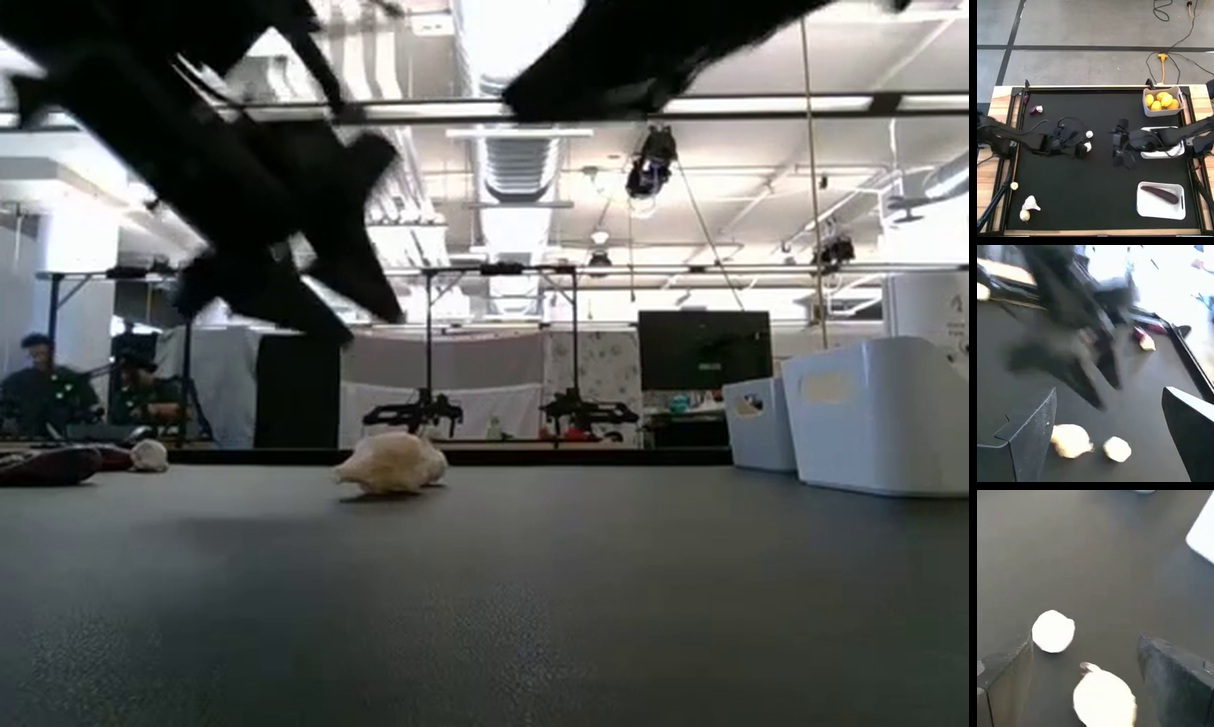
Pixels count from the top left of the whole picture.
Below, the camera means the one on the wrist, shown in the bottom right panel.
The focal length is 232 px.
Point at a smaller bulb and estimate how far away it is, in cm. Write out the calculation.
Position in the image: (1053, 631)
Opposite edges: (1034, 623), (1071, 641)
Apparent size = √((1071 - 1034)² + (641 - 623)²) = 41 px
Physical size ≈ 3.7 cm
Depth = focal length · physical size / apparent size = 232 · 3.7 / 41 = 20.9 cm
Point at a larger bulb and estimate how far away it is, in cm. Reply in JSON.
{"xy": [1103, 698], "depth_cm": 16.7}
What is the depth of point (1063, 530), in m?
0.30
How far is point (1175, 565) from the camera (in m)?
0.30
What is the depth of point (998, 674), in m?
0.07
